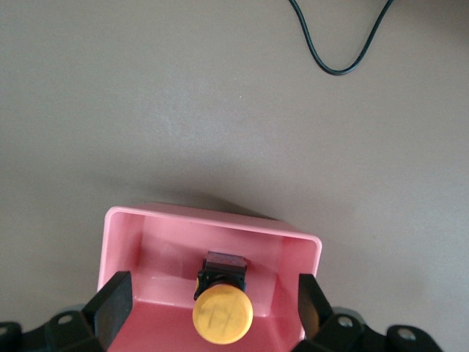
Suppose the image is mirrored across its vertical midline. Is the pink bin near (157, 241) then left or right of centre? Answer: right
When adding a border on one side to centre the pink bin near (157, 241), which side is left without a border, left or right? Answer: right
